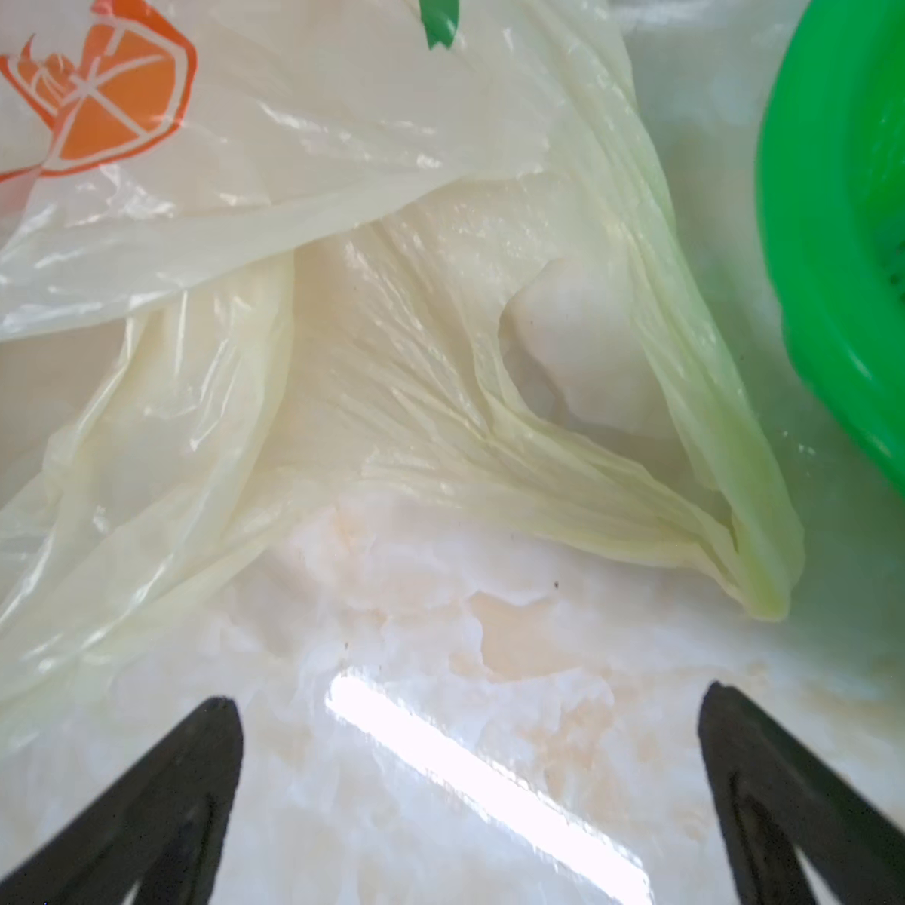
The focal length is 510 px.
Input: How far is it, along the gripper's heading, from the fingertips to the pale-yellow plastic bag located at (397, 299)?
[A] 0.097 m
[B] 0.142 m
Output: B
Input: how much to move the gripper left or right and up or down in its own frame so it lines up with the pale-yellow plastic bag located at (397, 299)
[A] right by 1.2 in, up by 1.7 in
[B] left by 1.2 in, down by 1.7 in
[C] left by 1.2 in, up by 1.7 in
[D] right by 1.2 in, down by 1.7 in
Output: C
